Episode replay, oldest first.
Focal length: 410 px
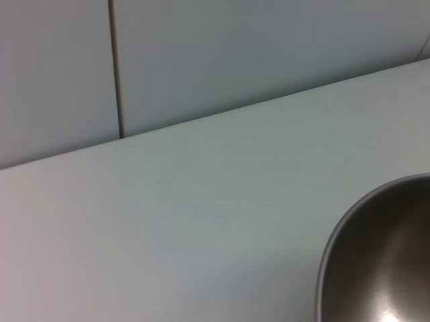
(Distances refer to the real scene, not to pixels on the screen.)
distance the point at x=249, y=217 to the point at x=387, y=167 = 5.7in
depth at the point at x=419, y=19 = 18.3in
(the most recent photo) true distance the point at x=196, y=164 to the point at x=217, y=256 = 3.6in
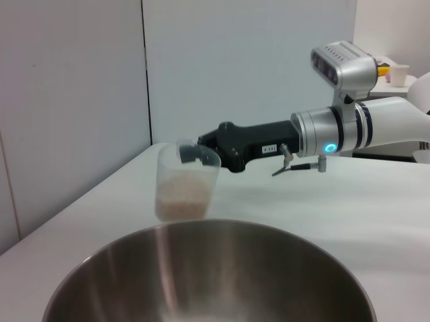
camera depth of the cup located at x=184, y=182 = 17.9in
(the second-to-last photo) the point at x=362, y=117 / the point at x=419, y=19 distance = 5.8in
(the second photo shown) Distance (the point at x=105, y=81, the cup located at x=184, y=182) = 12.8in
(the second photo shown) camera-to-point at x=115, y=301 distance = 13.4in
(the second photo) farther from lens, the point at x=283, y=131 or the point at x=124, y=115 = the point at x=124, y=115
